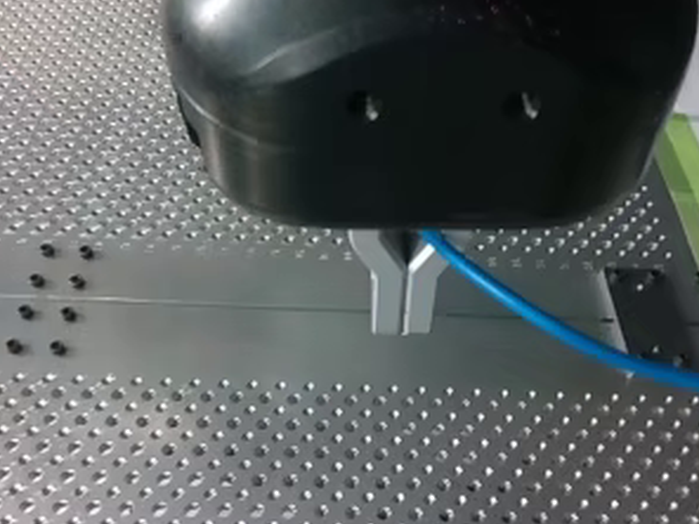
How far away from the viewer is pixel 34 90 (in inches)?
27.36

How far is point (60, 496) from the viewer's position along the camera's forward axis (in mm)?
442

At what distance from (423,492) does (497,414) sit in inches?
3.14

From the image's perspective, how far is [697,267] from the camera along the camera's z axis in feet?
1.97

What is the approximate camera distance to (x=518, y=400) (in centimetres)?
50.8

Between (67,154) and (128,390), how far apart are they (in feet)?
0.84

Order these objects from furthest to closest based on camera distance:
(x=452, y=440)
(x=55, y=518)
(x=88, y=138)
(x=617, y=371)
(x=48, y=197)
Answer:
(x=88, y=138), (x=48, y=197), (x=617, y=371), (x=452, y=440), (x=55, y=518)

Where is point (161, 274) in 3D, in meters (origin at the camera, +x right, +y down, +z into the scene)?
(-0.146, 0.010, 0.560)

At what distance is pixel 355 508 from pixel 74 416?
0.20 metres

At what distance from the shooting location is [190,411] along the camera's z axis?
0.49 meters

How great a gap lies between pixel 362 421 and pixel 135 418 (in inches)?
6.00

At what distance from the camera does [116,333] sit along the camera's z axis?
522mm

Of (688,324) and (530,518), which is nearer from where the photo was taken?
(530,518)

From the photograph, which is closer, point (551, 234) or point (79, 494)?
point (79, 494)

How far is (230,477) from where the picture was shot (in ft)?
1.51

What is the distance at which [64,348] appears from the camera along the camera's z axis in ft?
1.67

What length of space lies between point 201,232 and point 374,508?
0.27 metres

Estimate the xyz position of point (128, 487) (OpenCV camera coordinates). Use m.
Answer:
(-0.139, 0.142, 0.448)

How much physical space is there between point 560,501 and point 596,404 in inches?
3.23

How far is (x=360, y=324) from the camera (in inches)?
21.32

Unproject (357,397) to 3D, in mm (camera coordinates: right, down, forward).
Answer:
(6, 95, 500)

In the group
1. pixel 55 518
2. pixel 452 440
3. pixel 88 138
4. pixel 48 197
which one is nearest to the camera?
pixel 55 518

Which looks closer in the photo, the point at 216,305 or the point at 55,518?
the point at 55,518
